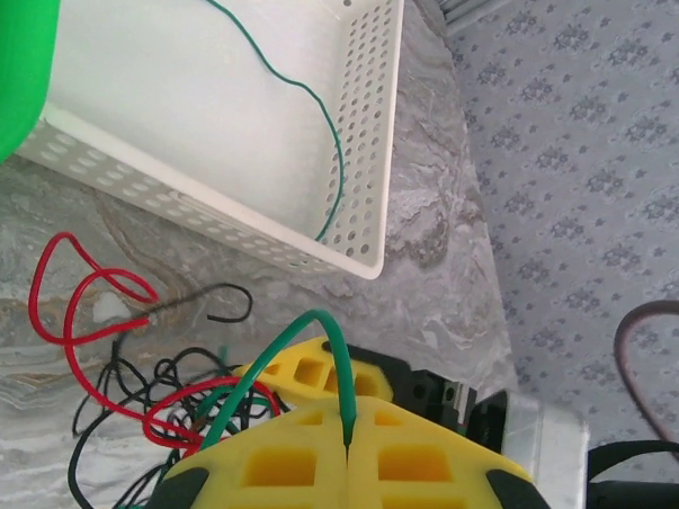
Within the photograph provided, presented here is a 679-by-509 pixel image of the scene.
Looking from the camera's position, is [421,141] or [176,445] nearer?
[176,445]

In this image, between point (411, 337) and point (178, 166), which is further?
point (411, 337)

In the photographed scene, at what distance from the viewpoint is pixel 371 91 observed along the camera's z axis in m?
0.42

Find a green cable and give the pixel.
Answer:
(256, 375)

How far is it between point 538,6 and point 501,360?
1.858ft

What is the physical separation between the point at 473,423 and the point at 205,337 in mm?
197

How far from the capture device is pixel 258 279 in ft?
1.16

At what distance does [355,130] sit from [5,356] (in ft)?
1.03

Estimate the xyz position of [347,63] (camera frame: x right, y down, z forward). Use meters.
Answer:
(0.008, -0.200, 0.462)

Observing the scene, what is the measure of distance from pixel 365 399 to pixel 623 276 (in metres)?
0.70

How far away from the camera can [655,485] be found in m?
0.17

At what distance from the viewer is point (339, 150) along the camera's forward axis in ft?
1.25

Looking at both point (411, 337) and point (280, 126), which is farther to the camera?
point (411, 337)

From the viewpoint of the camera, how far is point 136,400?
0.27 m

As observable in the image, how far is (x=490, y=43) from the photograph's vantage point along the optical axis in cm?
76.3

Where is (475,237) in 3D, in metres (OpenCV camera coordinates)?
(0.204, -0.026, 0.663)

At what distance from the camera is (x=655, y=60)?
2.000ft

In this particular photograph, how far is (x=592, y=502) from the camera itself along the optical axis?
0.18 m
